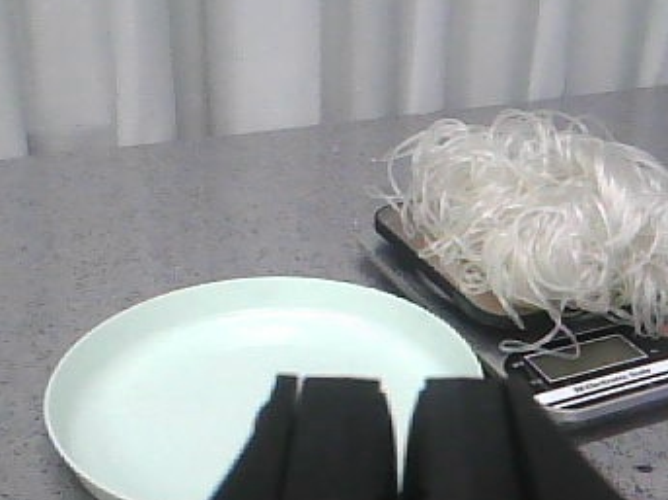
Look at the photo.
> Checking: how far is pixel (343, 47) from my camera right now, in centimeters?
83.1 centimeters
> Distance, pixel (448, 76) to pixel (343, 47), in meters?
0.108 meters
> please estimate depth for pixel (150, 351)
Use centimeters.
46.4 centimeters
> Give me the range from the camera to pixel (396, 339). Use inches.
18.5 inches
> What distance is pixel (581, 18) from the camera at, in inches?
35.8 inches
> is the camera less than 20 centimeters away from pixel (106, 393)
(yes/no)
no
